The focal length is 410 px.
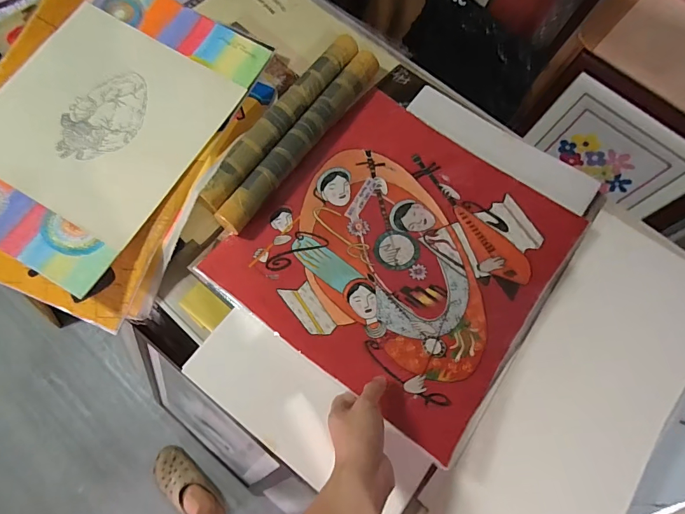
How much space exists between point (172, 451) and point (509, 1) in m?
1.554

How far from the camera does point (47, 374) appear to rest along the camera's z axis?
3.903 ft

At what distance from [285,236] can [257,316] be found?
0.129m

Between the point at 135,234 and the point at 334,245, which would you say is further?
the point at 334,245

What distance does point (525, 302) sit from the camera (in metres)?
0.599

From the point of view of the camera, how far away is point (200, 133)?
586mm

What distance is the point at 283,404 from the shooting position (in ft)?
1.708

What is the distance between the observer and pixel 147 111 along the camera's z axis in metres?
0.585

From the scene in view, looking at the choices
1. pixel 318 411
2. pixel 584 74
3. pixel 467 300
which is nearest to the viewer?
pixel 318 411

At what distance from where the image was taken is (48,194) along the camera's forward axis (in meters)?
0.522

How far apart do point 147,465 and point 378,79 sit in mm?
1207

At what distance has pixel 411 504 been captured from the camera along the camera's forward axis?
50.5 centimetres

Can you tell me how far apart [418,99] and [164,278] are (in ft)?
1.636

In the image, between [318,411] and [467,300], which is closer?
[318,411]

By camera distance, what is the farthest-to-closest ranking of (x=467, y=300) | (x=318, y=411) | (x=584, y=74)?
1. (x=584, y=74)
2. (x=467, y=300)
3. (x=318, y=411)

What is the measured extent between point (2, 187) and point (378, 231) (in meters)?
0.521

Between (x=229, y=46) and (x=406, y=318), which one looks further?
(x=229, y=46)

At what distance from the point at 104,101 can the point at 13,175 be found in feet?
0.535

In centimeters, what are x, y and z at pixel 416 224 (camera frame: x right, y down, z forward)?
(10.9, -4.9, 63.1)

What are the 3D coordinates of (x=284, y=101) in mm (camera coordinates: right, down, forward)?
(-89, -236, 624)

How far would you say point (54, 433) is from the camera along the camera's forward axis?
1.146 meters

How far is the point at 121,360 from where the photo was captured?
1.215m

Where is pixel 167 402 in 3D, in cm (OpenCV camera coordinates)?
(-48.9, 40.6, 111.5)
